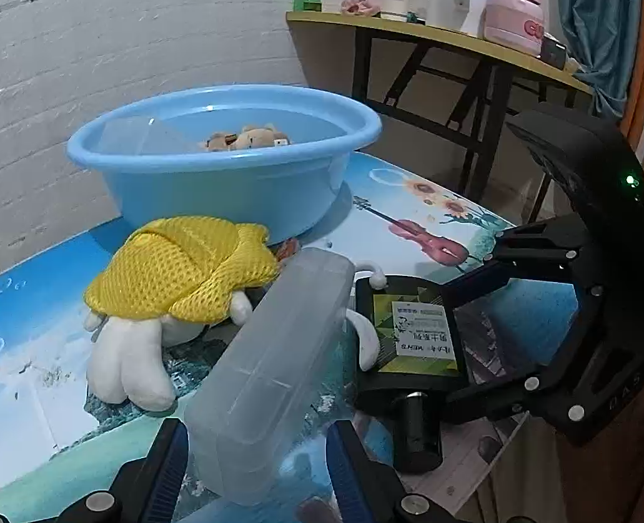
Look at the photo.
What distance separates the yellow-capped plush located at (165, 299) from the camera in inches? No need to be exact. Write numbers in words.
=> six inches
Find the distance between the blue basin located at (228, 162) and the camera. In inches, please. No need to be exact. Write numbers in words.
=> eight inches
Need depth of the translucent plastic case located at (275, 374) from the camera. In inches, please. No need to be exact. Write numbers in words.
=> five inches
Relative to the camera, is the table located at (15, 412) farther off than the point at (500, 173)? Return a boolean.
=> false
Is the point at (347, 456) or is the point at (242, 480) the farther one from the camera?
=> the point at (242, 480)
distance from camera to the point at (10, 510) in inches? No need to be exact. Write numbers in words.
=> four inches
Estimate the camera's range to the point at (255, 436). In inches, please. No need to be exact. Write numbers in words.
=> four inches
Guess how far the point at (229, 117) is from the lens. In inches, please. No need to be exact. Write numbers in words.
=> fifteen inches
